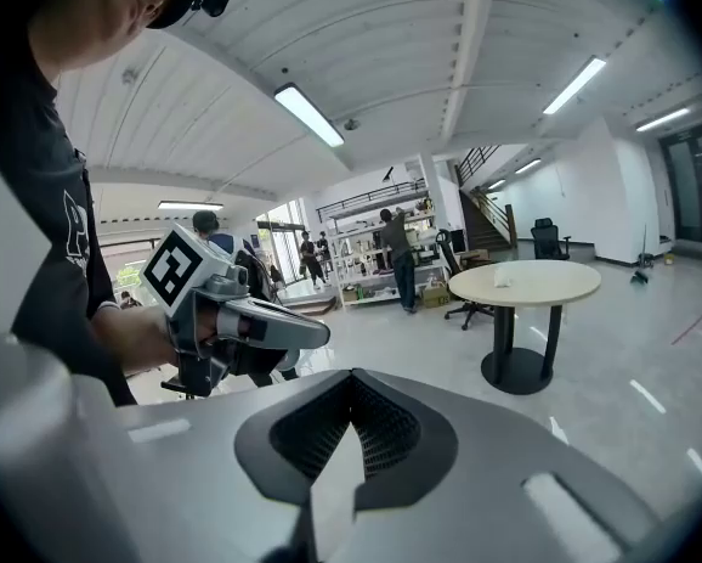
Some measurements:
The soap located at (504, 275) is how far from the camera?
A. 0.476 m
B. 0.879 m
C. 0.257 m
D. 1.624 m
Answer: B.
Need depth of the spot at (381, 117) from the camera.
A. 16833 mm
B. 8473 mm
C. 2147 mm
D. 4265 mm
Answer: C.
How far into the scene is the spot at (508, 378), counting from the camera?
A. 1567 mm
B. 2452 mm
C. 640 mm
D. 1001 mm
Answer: D.
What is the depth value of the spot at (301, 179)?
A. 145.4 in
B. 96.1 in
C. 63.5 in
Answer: A.
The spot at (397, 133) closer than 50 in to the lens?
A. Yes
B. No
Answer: B.
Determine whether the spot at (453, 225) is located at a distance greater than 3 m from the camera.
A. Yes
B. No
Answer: A.
